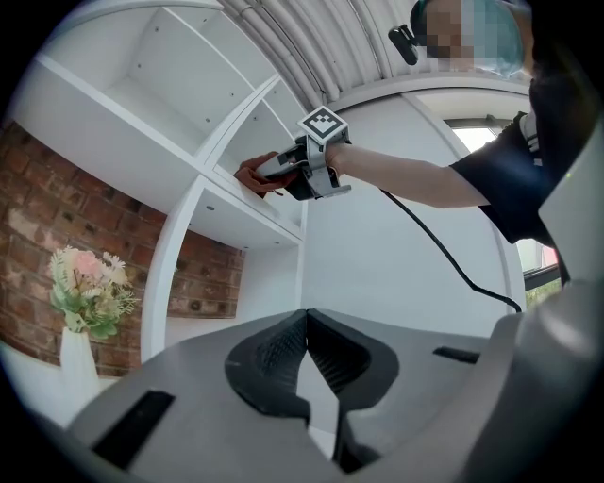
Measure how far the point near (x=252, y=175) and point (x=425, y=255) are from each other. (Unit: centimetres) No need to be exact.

That's roughly 67 cm.

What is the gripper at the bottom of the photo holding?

Nothing that can be seen.

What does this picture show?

A wide-angle view from a gripper shows a person reaching toward white shelves, with a vase of flowers by a brick wall on the left.

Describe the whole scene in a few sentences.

A person in a dark short-sleeved top reaches toward a white shelving unit, wearing a device with a black-and-white square marker on their wrist. A white vase of pink and white flowers stands at the left in front of a red brick wall. The dark jaws of a grey gripper fill the bottom of the view, and pipes run along the white ceiling.

